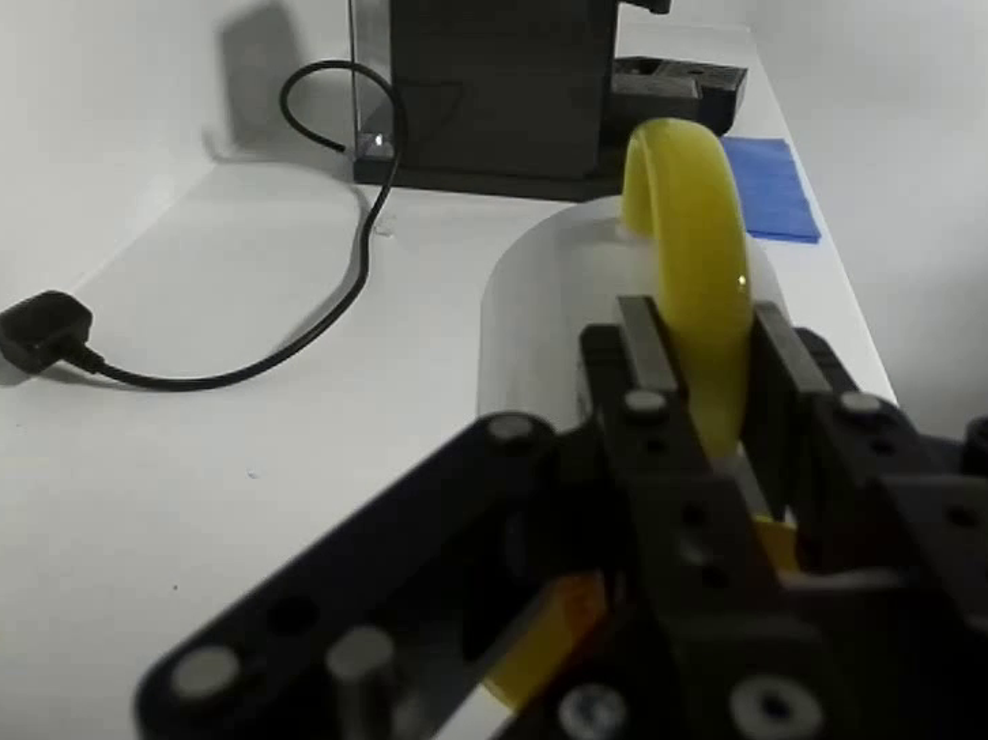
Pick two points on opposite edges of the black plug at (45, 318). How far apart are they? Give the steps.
Actual size ≈ 4.8 cm
Endpoints: (45, 291), (47, 367)
Apparent size = √((47 - 45)² + (367 - 291)²) = 76 px
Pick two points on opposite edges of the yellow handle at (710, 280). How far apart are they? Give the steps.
Actual size ≈ 1.7 cm
Endpoints: (655, 299), (748, 268)
Apparent size = √((748 - 655)² + (299 - 268)²) = 98 px
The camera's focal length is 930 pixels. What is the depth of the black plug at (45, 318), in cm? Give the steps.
Depth = focal length · actual size / apparent size = 930 · 4.8 / 76 = 58.7 cm
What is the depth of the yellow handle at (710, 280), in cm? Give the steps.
Depth = focal length · actual size / apparent size = 930 · 1.7 / 98 = 16.1 cm
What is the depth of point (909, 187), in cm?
150.9
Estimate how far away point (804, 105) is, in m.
1.472
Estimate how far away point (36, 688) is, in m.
0.388
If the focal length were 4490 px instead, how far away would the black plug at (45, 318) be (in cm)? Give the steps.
Depth = focal length · actual size / apparent size = 4490 · 4.8 / 76 = 283.6 cm
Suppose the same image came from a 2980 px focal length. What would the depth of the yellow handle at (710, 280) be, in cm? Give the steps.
Depth = focal length · actual size / apparent size = 2980 · 1.7 / 98 = 51.7 cm
